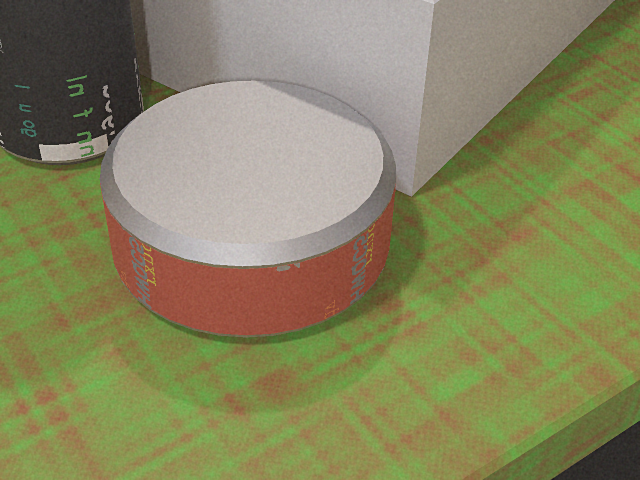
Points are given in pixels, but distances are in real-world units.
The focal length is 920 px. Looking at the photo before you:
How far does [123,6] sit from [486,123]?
0.135 m

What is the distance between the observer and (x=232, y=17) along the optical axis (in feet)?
1.015

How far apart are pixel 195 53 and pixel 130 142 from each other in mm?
76

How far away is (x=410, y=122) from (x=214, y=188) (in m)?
0.071

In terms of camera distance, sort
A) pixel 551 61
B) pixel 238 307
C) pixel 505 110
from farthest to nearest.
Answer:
pixel 551 61 → pixel 505 110 → pixel 238 307

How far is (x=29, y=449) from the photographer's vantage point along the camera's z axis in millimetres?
229

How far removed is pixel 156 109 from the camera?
27.9cm

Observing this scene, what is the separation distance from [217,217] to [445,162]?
0.346 ft

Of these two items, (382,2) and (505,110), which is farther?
(505,110)

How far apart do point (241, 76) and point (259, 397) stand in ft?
0.419

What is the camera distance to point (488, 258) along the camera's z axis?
11.22 inches

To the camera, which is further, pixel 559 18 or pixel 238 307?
pixel 559 18

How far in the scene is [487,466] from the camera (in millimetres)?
229

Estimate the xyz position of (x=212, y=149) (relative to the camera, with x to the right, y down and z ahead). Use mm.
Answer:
(-31, -26, 265)

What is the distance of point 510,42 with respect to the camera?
0.323 m

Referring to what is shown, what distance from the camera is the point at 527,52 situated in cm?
34.2

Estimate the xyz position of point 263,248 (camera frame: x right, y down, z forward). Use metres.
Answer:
(-0.014, 0.002, 0.236)

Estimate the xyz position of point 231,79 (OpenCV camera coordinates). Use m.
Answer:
(-0.031, -0.057, 0.327)

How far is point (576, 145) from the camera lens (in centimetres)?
33.0

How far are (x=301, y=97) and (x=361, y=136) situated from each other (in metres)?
0.027

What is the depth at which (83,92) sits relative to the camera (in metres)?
0.294

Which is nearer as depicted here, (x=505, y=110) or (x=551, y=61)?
(x=505, y=110)

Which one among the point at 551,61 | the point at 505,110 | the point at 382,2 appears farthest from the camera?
the point at 551,61
